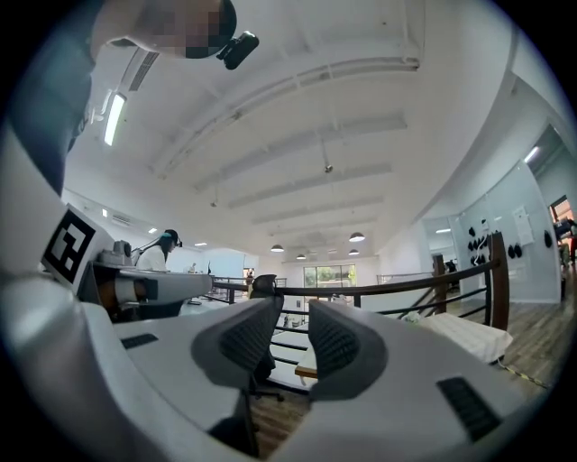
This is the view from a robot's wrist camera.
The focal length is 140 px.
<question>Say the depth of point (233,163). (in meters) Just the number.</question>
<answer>3.11</answer>
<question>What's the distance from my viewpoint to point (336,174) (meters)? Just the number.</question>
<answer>3.64</answer>
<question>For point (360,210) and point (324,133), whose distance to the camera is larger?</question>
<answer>point (360,210)</answer>
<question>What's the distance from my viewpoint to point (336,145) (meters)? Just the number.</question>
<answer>2.68</answer>
